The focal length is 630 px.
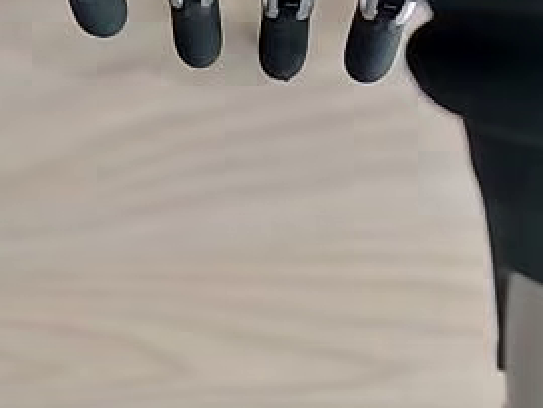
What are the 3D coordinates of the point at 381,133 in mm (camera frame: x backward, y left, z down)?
(-172, -30, -19)

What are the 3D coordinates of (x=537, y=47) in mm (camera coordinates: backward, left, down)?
(-54, -22, -13)

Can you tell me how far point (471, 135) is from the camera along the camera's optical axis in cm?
6.5

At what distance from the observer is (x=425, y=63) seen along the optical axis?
6.2 cm

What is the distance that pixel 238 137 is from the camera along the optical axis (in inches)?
7.10

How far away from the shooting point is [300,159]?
7.15 inches

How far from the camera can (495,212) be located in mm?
67

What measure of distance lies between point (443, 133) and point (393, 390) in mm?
106

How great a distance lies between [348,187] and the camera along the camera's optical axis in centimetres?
18.4

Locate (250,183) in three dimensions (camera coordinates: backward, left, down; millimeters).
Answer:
(-189, 6, -6)

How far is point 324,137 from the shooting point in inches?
6.92

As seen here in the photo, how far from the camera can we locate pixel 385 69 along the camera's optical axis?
157 mm

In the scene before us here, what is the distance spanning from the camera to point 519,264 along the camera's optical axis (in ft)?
0.22
